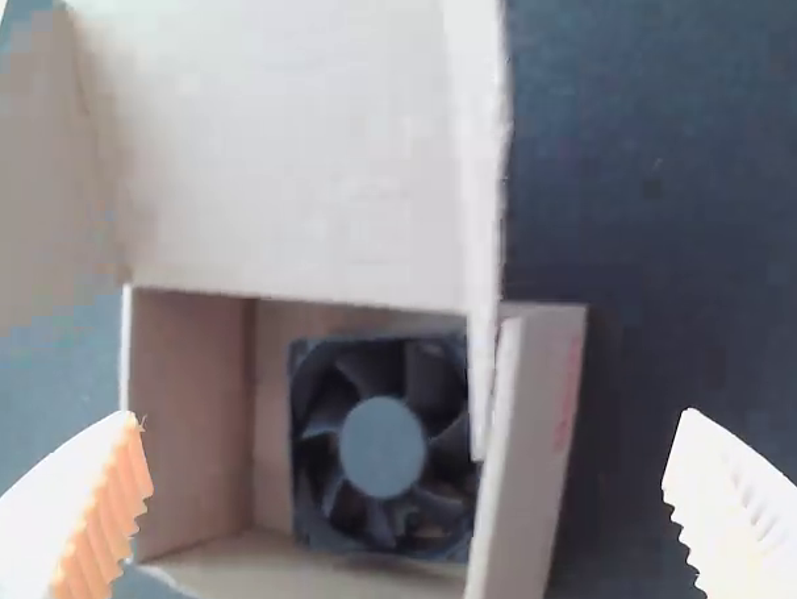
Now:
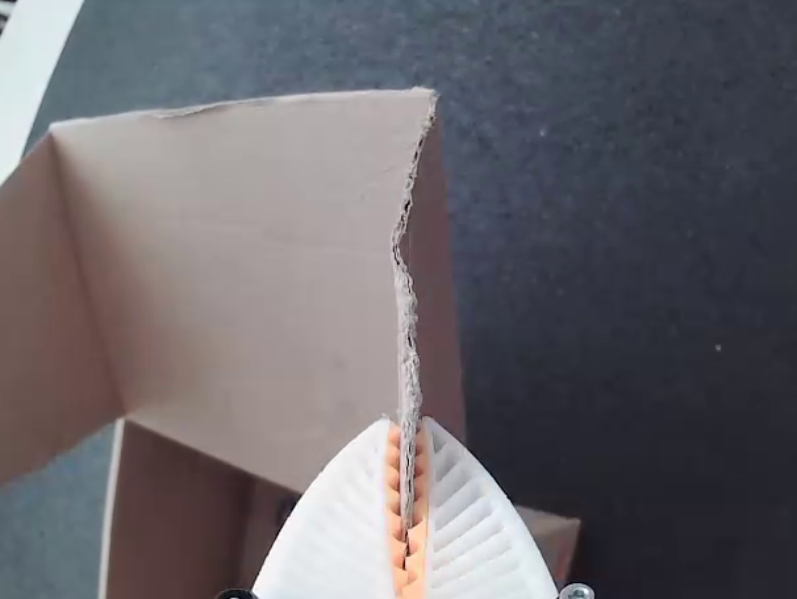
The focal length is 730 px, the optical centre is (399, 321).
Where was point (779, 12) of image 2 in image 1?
out of view
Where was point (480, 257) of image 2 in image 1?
hidden
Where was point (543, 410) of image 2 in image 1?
[530, 213]
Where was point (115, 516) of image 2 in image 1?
[132, 391]
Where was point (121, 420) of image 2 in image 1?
[128, 287]
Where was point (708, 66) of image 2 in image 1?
out of view
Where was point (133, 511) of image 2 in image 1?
[149, 384]
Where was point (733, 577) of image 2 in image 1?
[743, 347]
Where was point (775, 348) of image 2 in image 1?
[736, 129]
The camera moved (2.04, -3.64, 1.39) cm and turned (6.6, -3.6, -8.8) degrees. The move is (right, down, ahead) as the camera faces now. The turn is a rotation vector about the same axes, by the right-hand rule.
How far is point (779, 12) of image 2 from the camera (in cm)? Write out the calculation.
Match in image 1: out of view, so can't triangulate
Depth by eye ≈ 25.5 cm
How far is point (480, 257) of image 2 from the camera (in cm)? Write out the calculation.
Match in image 1: hidden, so can't triangulate
Depth by eye ≈ 31.4 cm
